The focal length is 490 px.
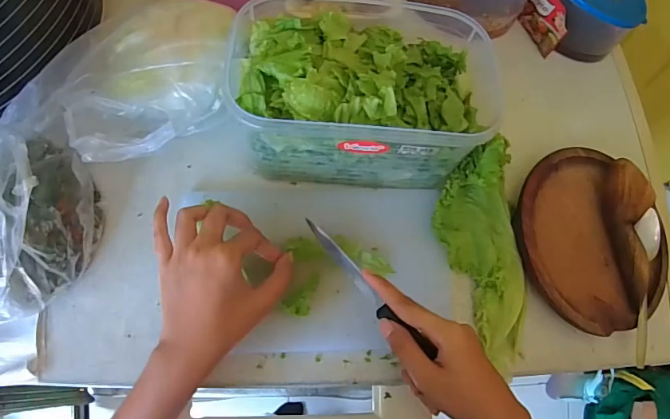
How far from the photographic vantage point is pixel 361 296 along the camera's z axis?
420 mm

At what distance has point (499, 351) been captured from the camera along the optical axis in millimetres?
424

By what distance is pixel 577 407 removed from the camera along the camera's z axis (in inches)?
51.27

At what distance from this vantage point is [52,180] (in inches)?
15.57

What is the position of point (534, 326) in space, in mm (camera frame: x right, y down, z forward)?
(194, 105, 435)

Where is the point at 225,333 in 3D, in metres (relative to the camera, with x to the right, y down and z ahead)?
(-0.080, 0.090, 0.346)

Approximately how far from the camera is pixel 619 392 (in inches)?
45.29

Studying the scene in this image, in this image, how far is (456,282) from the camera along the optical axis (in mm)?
445

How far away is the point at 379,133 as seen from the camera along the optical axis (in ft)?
1.19

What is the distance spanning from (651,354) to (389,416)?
0.30 m

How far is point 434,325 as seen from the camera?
1.159 ft

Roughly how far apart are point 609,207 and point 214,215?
1.267ft

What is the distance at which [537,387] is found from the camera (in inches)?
52.74

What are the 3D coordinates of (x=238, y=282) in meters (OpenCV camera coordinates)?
(-0.071, 0.053, 0.353)
